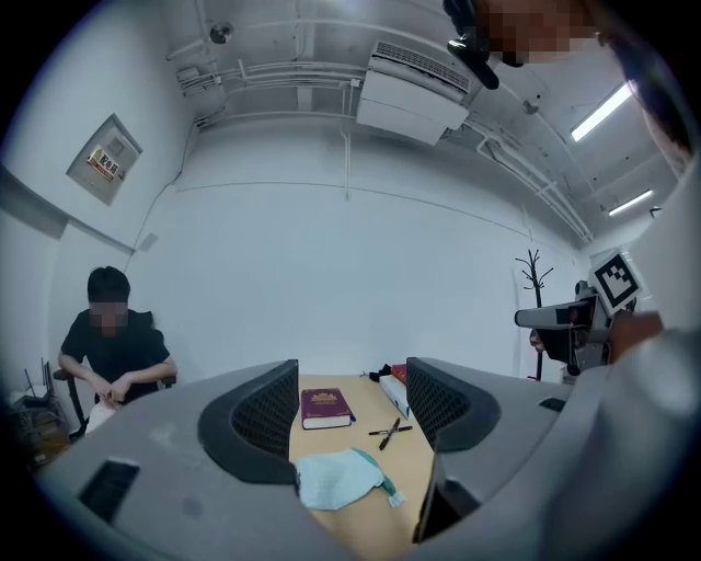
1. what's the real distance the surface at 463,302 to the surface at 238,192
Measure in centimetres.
around 197.4 cm
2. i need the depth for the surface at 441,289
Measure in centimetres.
around 115.9 cm
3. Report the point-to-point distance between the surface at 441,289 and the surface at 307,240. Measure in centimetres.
around 103.4 cm
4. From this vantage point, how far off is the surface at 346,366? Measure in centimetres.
around 94.4 cm
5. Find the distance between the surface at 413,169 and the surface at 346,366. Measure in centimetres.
around 179.6 cm
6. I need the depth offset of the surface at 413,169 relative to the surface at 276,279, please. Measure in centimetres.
around 42.0 cm
